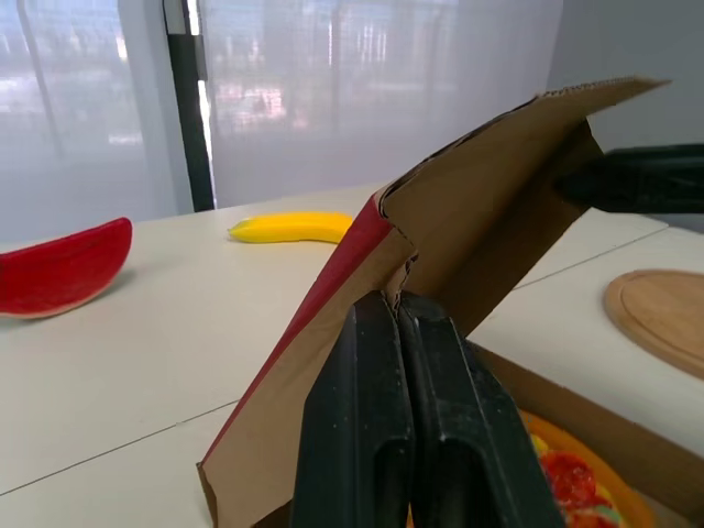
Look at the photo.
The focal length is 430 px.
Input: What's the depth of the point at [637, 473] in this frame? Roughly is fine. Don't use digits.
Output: nine inches
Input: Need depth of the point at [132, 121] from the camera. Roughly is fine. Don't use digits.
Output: twenty-eight inches
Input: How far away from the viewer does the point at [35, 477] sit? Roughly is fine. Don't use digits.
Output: ten inches
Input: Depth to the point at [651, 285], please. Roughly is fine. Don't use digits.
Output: eighteen inches
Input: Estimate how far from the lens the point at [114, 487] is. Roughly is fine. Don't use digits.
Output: ten inches
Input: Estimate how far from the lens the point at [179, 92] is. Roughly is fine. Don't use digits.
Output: twenty-eight inches
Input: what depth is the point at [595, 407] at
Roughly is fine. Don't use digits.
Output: ten inches
